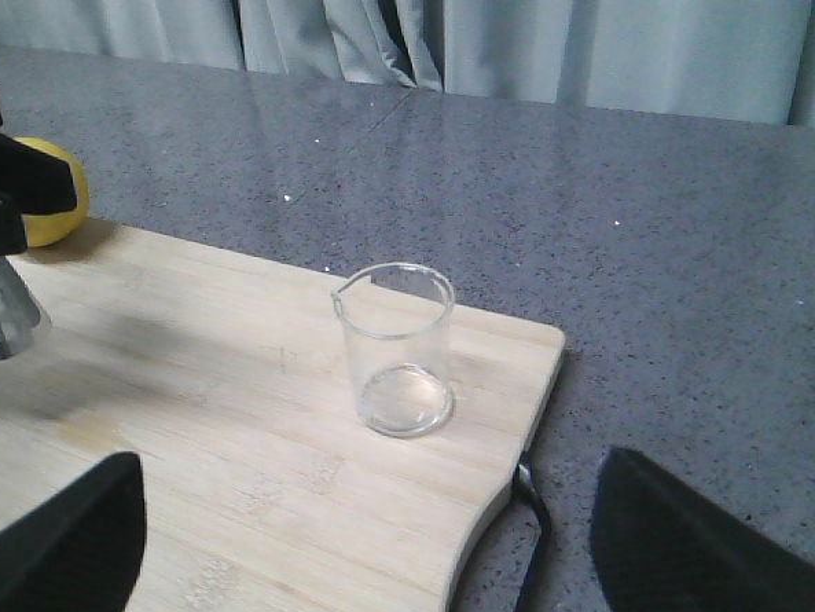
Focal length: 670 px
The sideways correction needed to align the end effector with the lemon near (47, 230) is 195 mm to the left.
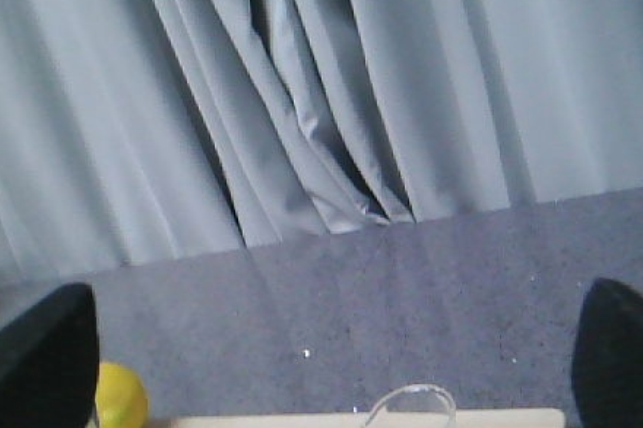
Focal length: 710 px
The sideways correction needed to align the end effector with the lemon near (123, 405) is 153 mm to the left.
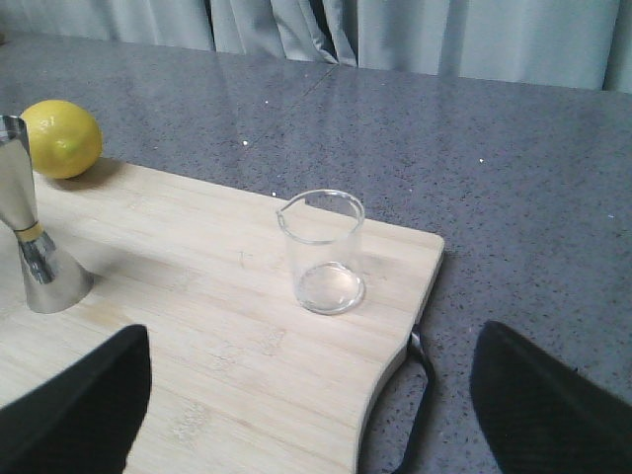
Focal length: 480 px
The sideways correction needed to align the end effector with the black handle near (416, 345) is 57 mm to the right.
